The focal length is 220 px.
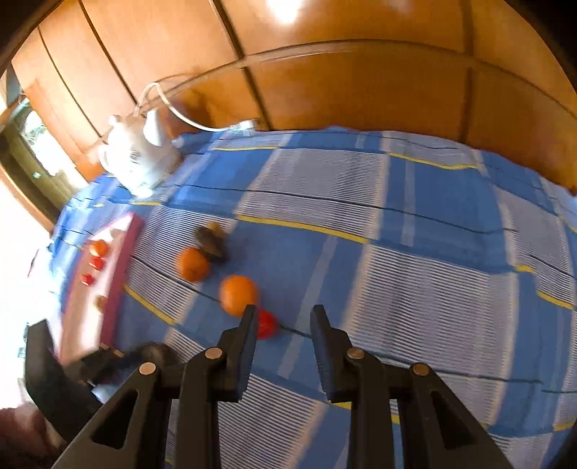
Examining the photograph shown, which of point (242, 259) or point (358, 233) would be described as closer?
point (358, 233)

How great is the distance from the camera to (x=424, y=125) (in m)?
0.277

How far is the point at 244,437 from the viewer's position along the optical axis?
14.0cm

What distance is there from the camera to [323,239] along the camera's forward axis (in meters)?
0.230

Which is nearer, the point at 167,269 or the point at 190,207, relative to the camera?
the point at 167,269

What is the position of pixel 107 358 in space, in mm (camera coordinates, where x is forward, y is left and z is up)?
(160, 190, -115)

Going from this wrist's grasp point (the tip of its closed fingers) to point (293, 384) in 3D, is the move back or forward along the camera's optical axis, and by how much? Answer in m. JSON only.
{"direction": "forward", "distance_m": 0.032}

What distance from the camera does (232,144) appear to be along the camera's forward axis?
1.316 ft

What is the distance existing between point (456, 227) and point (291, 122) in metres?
0.348

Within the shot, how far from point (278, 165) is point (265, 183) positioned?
0.138 ft

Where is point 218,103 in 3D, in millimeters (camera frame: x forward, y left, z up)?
(388, 142, 321)

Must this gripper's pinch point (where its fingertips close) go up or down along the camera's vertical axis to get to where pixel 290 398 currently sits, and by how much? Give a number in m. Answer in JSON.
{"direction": "down", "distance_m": 0.085}

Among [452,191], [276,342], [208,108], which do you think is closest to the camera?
[276,342]

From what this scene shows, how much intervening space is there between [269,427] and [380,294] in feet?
0.500

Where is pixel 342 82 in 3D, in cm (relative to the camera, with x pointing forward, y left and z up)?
(27.7, -9.7, 28.0)

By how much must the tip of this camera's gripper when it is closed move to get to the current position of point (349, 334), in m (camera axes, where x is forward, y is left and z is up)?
(0.043, -0.054, -0.034)

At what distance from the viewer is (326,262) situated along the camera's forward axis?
0.705 ft

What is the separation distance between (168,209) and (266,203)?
0.183m

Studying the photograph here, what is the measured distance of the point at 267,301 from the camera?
0.210 metres

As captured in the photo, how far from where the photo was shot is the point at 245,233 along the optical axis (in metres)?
0.264

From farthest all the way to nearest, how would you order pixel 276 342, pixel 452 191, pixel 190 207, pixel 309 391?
pixel 190 207, pixel 452 191, pixel 276 342, pixel 309 391

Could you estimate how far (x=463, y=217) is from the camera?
0.631ft

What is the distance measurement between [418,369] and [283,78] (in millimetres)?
430

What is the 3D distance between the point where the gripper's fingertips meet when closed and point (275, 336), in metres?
0.072

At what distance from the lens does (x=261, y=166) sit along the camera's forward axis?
0.329 m

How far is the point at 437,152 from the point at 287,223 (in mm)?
260

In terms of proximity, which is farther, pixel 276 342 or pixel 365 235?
pixel 365 235
